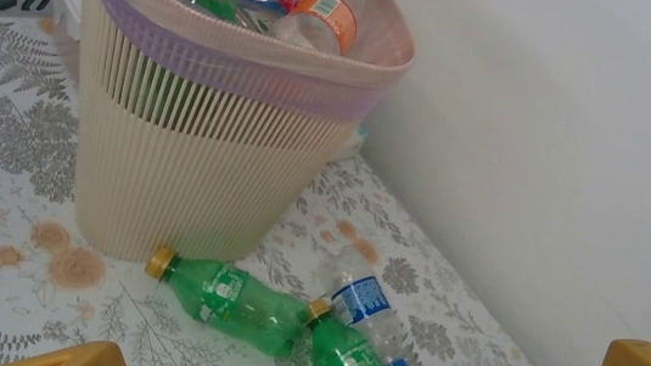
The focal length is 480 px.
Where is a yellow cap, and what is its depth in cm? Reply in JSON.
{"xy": [156, 268], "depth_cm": 44.7}
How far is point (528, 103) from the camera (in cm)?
64.5
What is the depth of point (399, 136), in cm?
79.0
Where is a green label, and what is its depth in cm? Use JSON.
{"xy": [358, 361], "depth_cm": 46.4}
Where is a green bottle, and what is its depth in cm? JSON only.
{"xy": [218, 294], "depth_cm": 44.1}
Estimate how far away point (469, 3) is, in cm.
66.5
